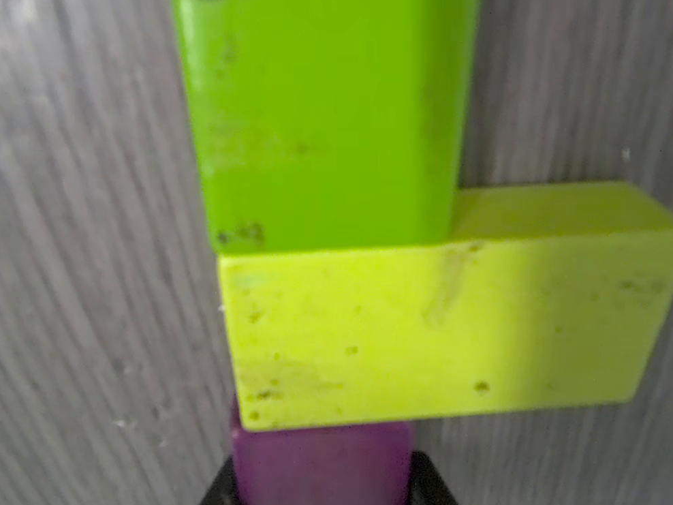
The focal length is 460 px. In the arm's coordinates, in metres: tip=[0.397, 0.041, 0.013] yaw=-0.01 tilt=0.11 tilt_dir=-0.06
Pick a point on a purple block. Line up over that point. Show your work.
Purple block: pixel (320, 480)
Where the gripper would land: (340, 474)
Gap right in the picture ≈ -0.004 m
Gap up in the picture ≈ 0.016 m
Picture right, in the arm's axes = (cos(yaw), sin(yaw)) = (cos(-0.01), sin(-0.01)) = (1.000, -0.010)
Picture up, in the arm's axes = (-sin(yaw), cos(yaw)) = (0.010, 1.000)
Move = gap right × picture right + gap up × picture up = -0.004 × (1.000, -0.010) + 0.016 × (0.010, 1.000) = (-0.004, 0.016) m
Target = tip + move = (0.397, 0.041) + (-0.004, 0.016) = (0.393, 0.057) m
Length of the move = √((-0.004)² + 0.016²) = 0.016 m
Lined up already (within 0.02 m)? 0.016 < 0.02, so yes
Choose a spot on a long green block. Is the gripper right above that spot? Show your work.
Long green block: pixel (352, 180)
Where the gripper would land: (340, 474)
Gap right in the picture ≈ -0.001 m
Gap up in the picture ≈ 0.068 m
Picture right, in the arm's axes = (cos(yaw), sin(yaw)) = (cos(-0.01), sin(-0.01)) = (1.000, -0.010)
Picture up, in the arm's axes = (-sin(yaw), cos(yaw)) = (0.010, 1.000)
Move = gap right × picture right + gap up × picture up = -0.001 × (1.000, -0.010) + 0.068 × (0.010, 1.000) = (0.000, 0.068) m
Target = tip + move = (0.397, 0.041) + (0.000, 0.068) = (0.397, 0.109) m
Length of the move = √(0.000² + 0.068²) = 0.068 m
Lined up (within 0.02 m)? 0.068 ≥ 0.02, so no
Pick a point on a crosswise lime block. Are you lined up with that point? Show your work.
Crosswise lime block: pixel (506, 319)
Where the gripper would land: (340, 474)
Gap right in the picture ≈ 0.020 m
Gap up in the picture ≈ 0.049 m
Picture right, in the arm's axes = (cos(yaw), sin(yaw)) = (cos(-0.01), sin(-0.01)) = (1.000, -0.010)
Picture up, in the arm's axes = (-sin(yaw), cos(yaw)) = (0.010, 1.000)
Move = gap right × picture right + gap up × picture up = 0.020 × (1.000, -0.010) + 0.049 × (0.010, 1.000) = (0.020, 0.049) m
Target = tip + move = (0.397, 0.041) + (0.020, 0.049) = (0.417, 0.090) m
Length of the move = √(0.020² + 0.049²) = 0.053 m
Lined up (within 0.02 m)? 0.053 ≥ 0.02, so no
